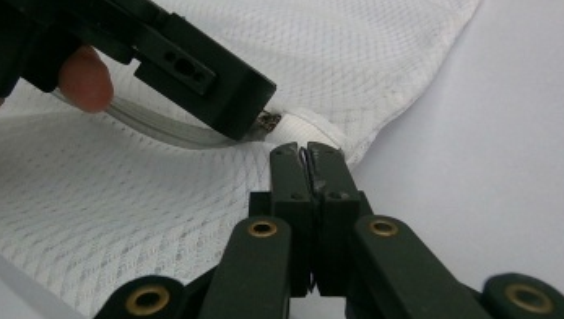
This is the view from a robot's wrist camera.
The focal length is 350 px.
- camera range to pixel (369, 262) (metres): 0.063
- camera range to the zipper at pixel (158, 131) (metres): 0.183
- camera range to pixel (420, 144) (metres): 0.183
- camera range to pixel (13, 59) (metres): 0.099
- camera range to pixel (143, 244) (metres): 0.132
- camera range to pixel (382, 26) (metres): 0.276
